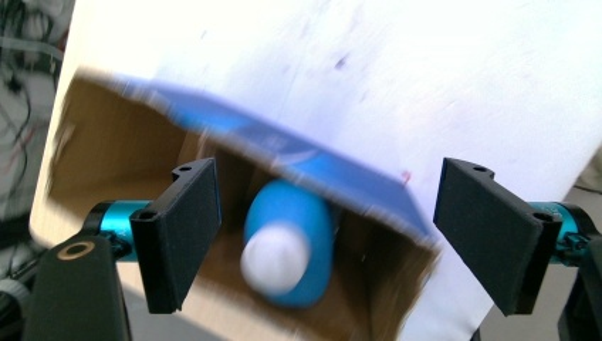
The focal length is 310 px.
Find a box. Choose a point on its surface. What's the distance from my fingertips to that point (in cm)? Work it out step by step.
Where the fingertips would meet: pixel (327, 191), depth ≈ 11.4 cm
Box: pixel (138, 125), depth ≈ 27.3 cm
Ahead = object depth - fingertip depth = 27.3 - 11.4 = 15.9 cm
Right of the fingertips ≈ -15.4 cm
Down from the fingertips ≈ -4.7 cm
Distance = √(ahead² + right² + down²) = √(15.9² + (-15.4)² + (-4.7)²) = 22.6 cm
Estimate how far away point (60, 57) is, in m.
1.087
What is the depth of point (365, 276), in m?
0.311
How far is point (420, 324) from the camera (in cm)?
34.6
